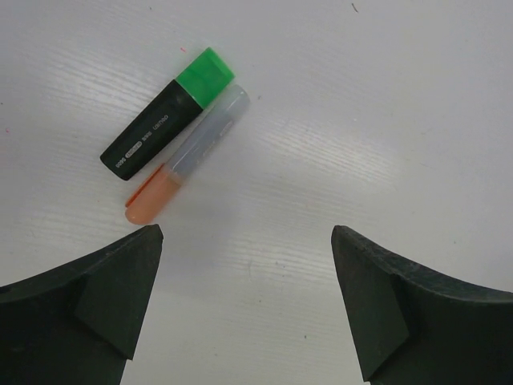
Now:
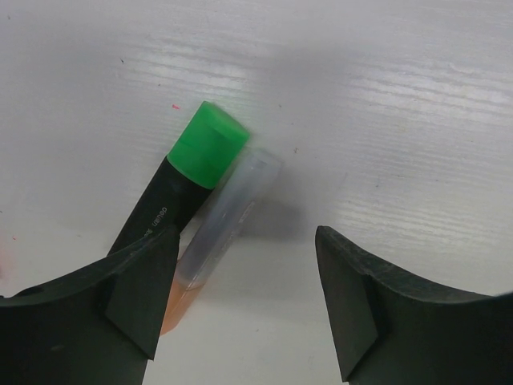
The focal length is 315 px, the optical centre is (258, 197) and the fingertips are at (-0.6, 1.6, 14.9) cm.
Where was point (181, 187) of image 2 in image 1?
[183, 101]
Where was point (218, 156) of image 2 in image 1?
[214, 83]
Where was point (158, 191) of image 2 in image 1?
[164, 102]
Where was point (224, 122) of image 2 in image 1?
[222, 61]
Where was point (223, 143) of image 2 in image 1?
[219, 75]
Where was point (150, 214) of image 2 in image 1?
[153, 119]
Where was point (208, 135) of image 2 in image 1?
[209, 67]
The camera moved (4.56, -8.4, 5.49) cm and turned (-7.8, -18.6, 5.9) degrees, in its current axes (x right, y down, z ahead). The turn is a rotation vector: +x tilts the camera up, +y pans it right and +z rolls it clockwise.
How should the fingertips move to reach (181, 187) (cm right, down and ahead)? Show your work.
In image 1: (183, 101)
Lens distortion: small
Without the rotation = (183, 101) rotated by (7.8, 18.6, -5.9) degrees = (274, 58)
Shift in y = 58 - 187 = -129 px
Pixels from centre = 58 - 197 = -139 px
Depth = (focal length * move down - pixels from centre * move ahead) / shift = (315 * (-8.4) - (-139) * 5.49) / (-129) = (-2646 - (-763.11)) / (-129) = -1882.89 / (-129) = 14.6 cm
Right of the camera = (x - centre x) * depth / focal length = (181 - 258) * 14.6 / 315 = -3.6 cm
Down from the camera = (y - centre y) * depth / focal length = (187 - 197) * 14.6 / 315 = -0.5 cm
Offset = (right, down, depth) - fingertips = (-3.6, -0.5, 14.6) - (-0.6, 1.6, 14.9) = (-3.0, -2.1, -0.3) cm
Between the fingers? maybe
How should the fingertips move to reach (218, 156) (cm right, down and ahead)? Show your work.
In image 1: (214, 83)
Lens distortion: small
Without the rotation = (214, 83) rotated by (7.8, 18.6, -5.9) degrees = (303, 31)
Shift in y = 31 - 156 = -125 px
Pixels from centre = 31 - 197 = -166 px
Depth = (focal length * move down - pixels from centre * move ahead) / shift = (315 * (-8.4) - (-166) * 5.49) / (-125) = (-2646 - (-911.34)) / (-125) = -1734.66 / (-125) = 13.9 cm
Right of the camera = (x - centre x) * depth / focal length = (218 - 258) * 13.9 / 315 = -1.8 cm
Down from the camera = (y - centre y) * depth / focal length = (156 - 197) * 13.9 / 315 = -1.8 cm
Offset = (right, down, depth) - fingertips = (-1.8, -1.8, 13.9) - (-0.6, 1.6, 14.9) = (-1.2, -3.4, -1.0) cm
Between the fingers? no
